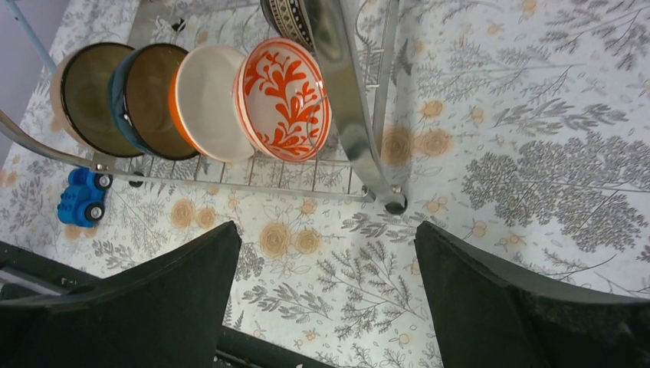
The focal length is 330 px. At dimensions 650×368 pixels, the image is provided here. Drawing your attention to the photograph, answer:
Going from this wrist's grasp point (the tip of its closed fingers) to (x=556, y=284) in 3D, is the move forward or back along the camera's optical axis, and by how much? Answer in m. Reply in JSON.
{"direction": "back", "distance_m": 0.067}

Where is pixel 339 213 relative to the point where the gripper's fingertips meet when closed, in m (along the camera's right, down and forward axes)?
(0.014, 0.010, 0.214)

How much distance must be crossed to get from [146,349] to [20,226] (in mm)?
684

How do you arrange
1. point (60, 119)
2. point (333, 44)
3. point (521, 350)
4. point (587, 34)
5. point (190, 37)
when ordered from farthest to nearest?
point (190, 37), point (60, 119), point (587, 34), point (333, 44), point (521, 350)

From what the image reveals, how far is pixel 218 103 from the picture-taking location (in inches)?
13.92

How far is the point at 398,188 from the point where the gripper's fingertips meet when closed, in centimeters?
14.7

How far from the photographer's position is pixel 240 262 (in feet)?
1.286

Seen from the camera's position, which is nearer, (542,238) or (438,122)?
(542,238)

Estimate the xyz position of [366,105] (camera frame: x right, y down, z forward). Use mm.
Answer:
(22, -47, 190)

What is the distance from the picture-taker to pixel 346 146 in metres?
0.210

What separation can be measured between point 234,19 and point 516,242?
476 millimetres

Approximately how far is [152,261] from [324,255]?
0.887 feet

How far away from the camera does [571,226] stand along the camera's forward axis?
285 mm

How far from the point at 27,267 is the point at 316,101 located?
0.552 m

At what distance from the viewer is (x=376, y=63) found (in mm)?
392

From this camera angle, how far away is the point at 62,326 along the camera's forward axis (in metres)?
0.052

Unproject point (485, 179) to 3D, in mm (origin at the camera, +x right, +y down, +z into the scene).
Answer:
(152, -9, 319)

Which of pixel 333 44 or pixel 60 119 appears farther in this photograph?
pixel 60 119

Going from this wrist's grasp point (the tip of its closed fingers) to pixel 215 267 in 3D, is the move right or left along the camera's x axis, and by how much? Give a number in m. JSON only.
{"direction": "left", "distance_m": 0.040}

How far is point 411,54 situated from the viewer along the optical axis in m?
0.379

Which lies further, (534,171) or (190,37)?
(190,37)

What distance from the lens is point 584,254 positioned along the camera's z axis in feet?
0.910

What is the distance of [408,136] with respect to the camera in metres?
0.357

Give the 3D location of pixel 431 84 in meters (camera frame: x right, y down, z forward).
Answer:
(0.113, -0.113, 0.361)

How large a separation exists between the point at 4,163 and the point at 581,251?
0.902 meters

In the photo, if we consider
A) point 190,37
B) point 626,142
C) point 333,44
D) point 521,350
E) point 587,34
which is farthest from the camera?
point 190,37

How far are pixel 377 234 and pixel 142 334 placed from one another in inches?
11.24
